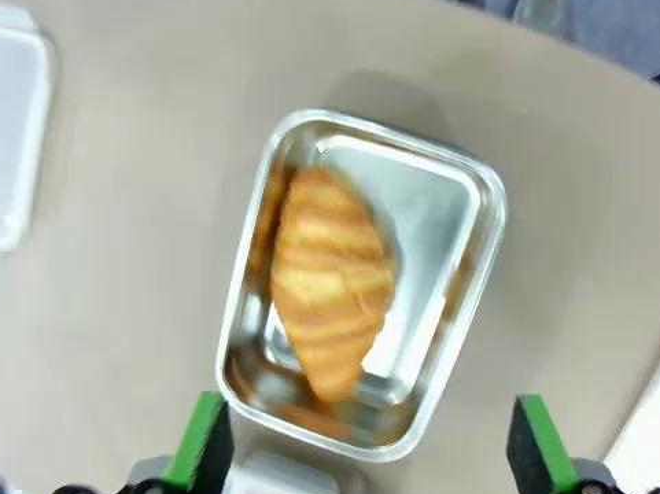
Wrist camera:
**Question:** Tell me how far into the scene the golden croissant-shaped bread sits, measured from the camera. Use centimetres. Answer in JSON.
**Answer:** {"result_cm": 26.6}

**Question:** width of the small steel container? Use centimetres. Answer in JSON.
**Answer:** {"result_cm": 12.9}

**Question:** i wonder if the golden croissant-shaped bread is wider than 9 cm
Answer in JSON.
**Answer:** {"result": false}

**Question:** How long is the golden croissant-shaped bread physically? Use centimetres. Answer in JSON.
**Answer:** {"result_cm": 12.0}

